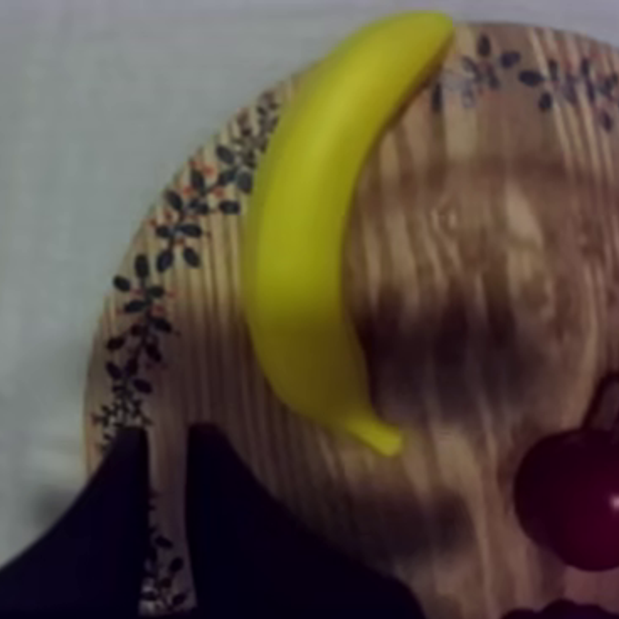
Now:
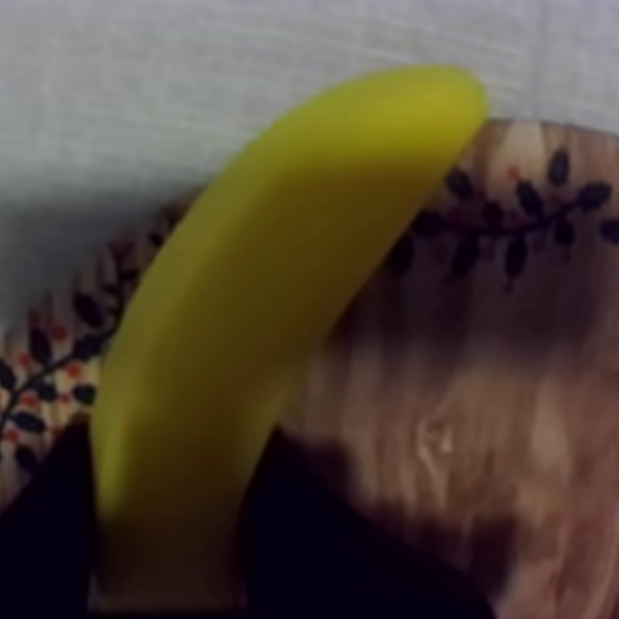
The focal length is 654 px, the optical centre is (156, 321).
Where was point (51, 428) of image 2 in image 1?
[206, 233]
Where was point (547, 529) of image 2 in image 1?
[536, 283]
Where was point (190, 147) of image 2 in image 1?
[274, 70]
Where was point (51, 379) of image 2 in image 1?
[205, 200]
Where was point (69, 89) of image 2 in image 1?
[199, 46]
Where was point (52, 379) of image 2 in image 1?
[206, 200]
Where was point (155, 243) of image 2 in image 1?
[261, 113]
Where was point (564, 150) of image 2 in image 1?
[485, 36]
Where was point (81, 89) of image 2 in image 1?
[207, 45]
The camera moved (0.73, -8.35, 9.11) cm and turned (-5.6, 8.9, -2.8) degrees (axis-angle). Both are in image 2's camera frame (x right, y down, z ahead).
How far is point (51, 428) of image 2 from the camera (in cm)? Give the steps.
Match in image 1: (206, 233)
Lens distortion: small
Corrected for the turn = (206, 233) rotated by (5.6, -8.9, 2.8) degrees = (110, 167)
Parallax in y = 167 - 428 = -261 px
Pixels from centre = 167 - 321 = -154 px
Depth = (focal length * move down - pixels from centre * move ahead) / parallax = (654 * (-8.35) - (-154) * 9.11) / (-261) = (-5460.9 - (-1402.94)) / (-261) = -4057.96 / (-261) = 15.5 cm
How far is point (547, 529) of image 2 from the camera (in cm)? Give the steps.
Match in image 1: (536, 283)
Lens distortion: too large to triangulate
Estimated depth ≈ 14.0 cm
